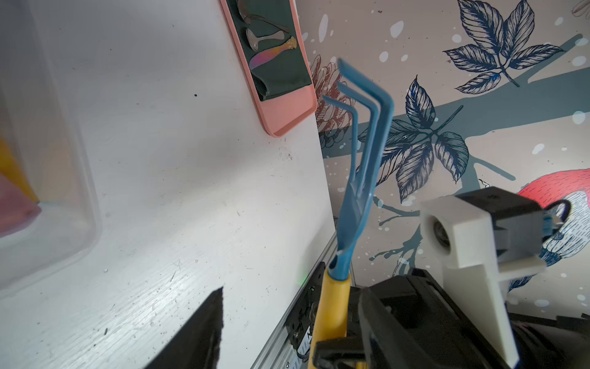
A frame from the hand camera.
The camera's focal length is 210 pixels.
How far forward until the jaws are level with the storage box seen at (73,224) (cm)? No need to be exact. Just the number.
8
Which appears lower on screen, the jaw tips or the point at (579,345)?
the point at (579,345)
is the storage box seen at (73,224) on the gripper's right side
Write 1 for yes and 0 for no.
0
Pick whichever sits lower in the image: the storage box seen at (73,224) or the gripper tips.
the gripper tips
